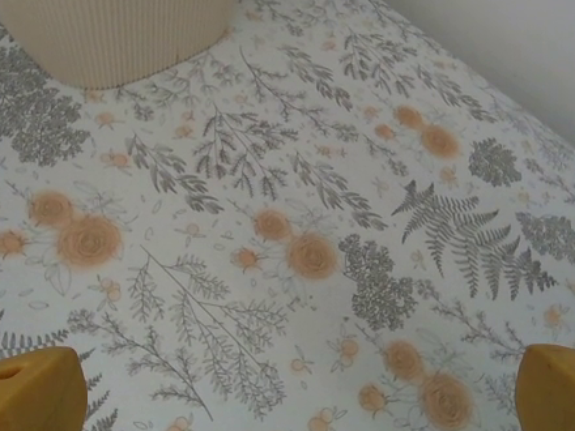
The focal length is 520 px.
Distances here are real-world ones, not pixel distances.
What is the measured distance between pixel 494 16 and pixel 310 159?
0.310 metres

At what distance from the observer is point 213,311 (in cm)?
38.5

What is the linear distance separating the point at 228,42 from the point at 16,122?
0.718 feet

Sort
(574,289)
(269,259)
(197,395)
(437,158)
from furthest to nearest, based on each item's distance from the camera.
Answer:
(437,158), (574,289), (269,259), (197,395)

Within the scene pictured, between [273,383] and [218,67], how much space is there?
30.9cm

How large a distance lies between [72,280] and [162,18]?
0.230 metres

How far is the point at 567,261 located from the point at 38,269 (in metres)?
0.447

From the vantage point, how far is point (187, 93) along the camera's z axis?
1.597 feet

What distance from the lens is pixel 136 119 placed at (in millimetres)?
460

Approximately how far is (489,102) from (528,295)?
22.9 cm

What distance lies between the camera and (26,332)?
0.354 metres

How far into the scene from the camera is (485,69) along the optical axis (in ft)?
2.076

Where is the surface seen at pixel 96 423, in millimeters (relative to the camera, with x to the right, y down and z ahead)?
(-121, 132, 335)

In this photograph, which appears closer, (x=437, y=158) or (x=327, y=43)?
(x=437, y=158)

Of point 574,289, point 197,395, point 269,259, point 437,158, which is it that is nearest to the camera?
point 197,395

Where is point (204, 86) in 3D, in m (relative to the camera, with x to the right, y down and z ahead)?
(-0.080, -0.125, 0.495)

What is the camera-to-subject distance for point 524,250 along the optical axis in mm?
467

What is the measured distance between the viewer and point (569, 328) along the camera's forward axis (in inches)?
17.06

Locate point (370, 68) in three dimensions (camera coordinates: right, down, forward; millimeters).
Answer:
(91, -161, 552)

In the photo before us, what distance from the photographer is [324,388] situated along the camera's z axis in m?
0.372

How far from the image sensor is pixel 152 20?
0.432 meters

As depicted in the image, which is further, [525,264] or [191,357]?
[525,264]
